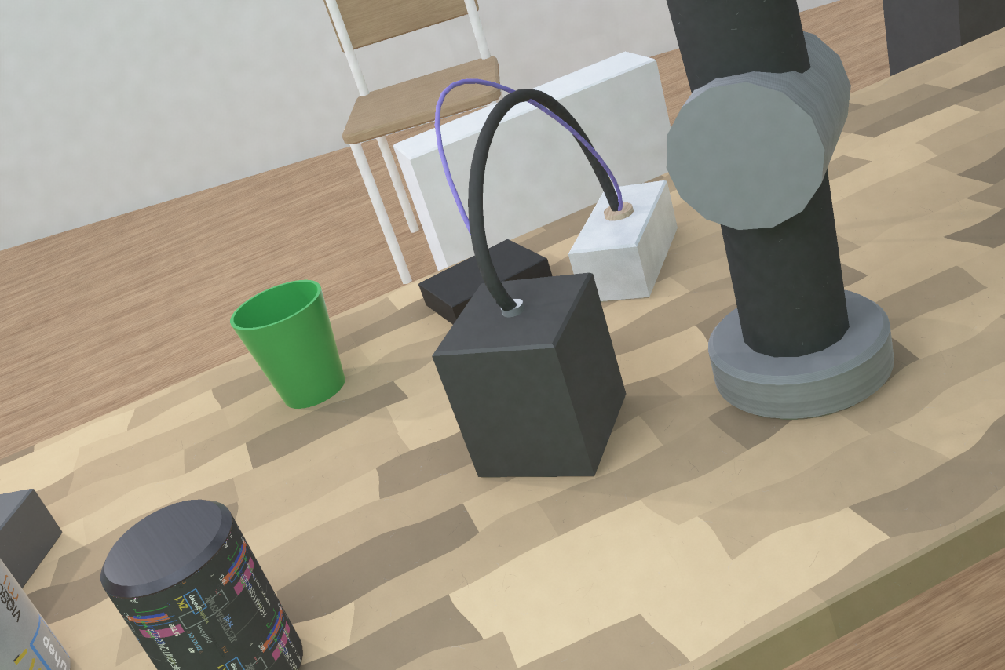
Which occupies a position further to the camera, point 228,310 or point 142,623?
point 228,310

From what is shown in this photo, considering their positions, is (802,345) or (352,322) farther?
(352,322)

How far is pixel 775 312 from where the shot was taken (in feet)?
2.040

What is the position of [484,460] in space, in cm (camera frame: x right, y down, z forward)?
(-1.2, 8.6, 66.8)

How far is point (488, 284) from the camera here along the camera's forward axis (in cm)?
62.5

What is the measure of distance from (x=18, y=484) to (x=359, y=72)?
2.212m

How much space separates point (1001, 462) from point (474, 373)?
0.312 metres

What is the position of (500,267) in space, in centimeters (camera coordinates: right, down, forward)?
(-0.2, -6.3, 91.0)

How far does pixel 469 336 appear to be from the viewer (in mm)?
635

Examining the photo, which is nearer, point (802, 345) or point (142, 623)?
point (142, 623)

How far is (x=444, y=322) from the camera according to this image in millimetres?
904

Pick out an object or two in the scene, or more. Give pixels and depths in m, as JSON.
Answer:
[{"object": "cup", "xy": [292, 342], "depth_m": 0.800}]

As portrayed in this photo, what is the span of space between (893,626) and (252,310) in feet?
3.239

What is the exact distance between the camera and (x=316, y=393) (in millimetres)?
832

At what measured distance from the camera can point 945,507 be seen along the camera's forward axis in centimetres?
53.4

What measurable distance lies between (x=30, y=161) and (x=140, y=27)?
0.805m

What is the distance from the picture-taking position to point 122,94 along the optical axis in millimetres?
4110

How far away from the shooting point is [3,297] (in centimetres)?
380.9
